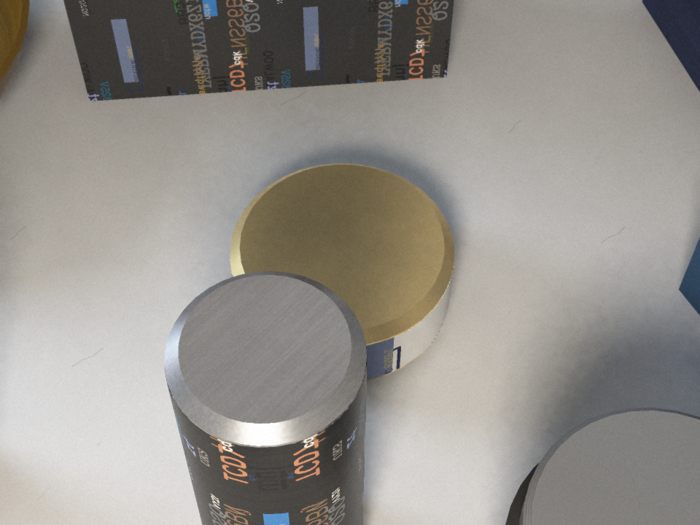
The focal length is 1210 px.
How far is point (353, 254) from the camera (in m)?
0.452
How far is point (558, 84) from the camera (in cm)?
54.9
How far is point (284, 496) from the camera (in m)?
0.328
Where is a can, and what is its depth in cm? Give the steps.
Location: (357, 251)
Edges: (267, 187), (443, 322)
Size in the image = √((443 - 267)² + (322 - 187)²) = 222 px
Actual size ≈ 8.6 cm
Depth = focal length · actual size / size in the image = 1210 · 8.6 / 222 = 46.9 cm
